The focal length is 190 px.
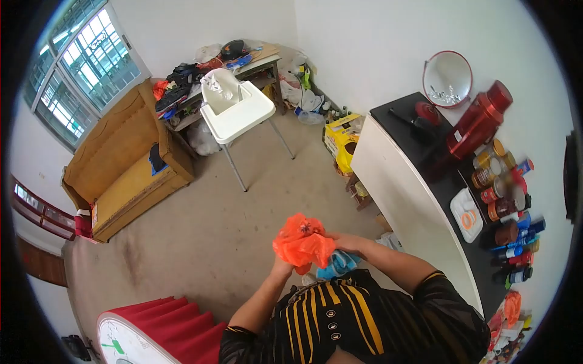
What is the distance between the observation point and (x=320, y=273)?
0.40 metres

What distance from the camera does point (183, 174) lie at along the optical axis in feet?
4.53

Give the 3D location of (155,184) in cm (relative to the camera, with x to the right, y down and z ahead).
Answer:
(-120.4, 6.0, 127.6)

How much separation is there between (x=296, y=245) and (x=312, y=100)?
169.9 centimetres

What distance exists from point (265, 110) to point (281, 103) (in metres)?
0.75

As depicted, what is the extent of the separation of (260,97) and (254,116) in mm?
179

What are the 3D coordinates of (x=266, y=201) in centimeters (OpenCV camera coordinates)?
(-23.4, 19.4, 148.0)

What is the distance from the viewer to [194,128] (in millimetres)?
1537

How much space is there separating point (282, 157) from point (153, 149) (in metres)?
1.23

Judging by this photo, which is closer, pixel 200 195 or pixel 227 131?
pixel 227 131

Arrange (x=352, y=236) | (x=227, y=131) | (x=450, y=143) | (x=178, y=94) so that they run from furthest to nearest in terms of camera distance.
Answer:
(x=178, y=94)
(x=227, y=131)
(x=450, y=143)
(x=352, y=236)

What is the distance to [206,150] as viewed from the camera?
5.121 feet

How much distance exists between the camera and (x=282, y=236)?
0.41m

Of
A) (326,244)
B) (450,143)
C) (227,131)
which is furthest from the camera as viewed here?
(227,131)

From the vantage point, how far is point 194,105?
1303mm

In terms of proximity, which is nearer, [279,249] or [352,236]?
[279,249]

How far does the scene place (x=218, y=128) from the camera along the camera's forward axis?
3.091ft

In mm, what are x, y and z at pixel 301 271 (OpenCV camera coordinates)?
(17, 249, 447)

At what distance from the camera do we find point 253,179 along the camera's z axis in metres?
1.59

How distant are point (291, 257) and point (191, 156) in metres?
1.61

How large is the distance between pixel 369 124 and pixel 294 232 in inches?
22.37

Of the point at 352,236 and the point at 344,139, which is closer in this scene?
the point at 352,236

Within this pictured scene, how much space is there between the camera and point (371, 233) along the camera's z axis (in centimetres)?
126.0
